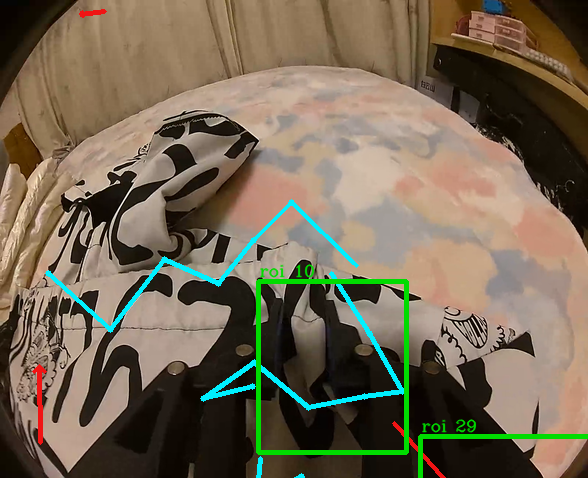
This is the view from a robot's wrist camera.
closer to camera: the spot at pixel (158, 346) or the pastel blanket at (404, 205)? The spot at pixel (158, 346).
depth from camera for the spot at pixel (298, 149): Roughly 10.3 in.
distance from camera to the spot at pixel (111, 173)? Looks like 8.7 in.
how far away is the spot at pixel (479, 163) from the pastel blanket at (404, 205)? It comes to 8.2 in.
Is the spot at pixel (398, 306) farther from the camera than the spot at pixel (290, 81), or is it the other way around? I think the spot at pixel (290, 81).
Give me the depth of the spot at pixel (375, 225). Depth: 6.9 in.
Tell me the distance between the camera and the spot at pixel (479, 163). Somewhere near 9.7 in.
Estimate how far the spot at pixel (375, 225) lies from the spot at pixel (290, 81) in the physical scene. That's roughly 25.7 in.
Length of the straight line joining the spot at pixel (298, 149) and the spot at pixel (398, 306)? Around 8.6 in.
